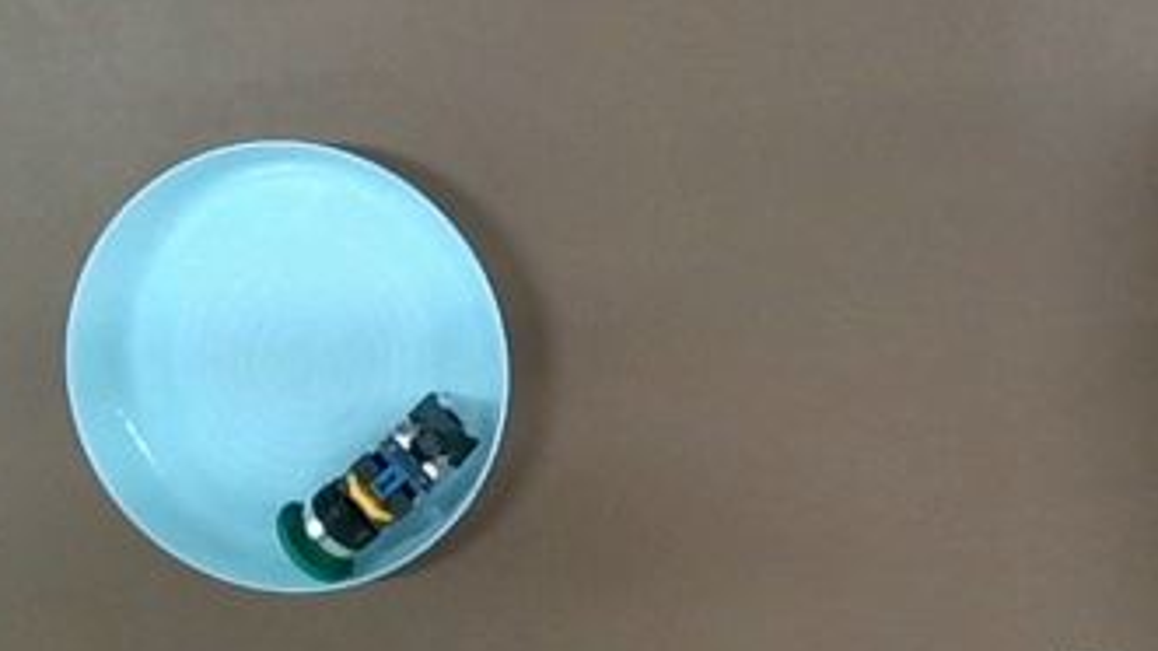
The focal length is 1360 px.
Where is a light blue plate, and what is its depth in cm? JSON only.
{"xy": [274, 299], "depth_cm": 55.7}
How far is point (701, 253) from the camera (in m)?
0.545
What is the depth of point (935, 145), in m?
0.534
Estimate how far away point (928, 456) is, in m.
0.543
